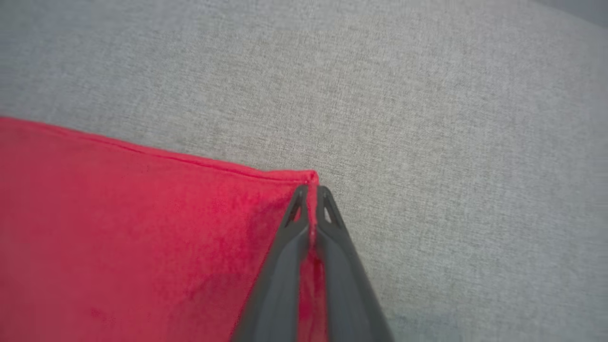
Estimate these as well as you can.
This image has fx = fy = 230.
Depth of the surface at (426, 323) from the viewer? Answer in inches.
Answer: 4.7 inches
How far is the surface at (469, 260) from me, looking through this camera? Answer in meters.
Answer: 0.126 meters
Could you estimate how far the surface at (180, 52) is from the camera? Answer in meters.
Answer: 0.146 meters
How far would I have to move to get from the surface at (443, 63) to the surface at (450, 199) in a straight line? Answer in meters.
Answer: 0.092 meters
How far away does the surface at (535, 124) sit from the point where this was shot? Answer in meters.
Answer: 0.147 meters
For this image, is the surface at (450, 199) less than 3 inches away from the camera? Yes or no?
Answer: No
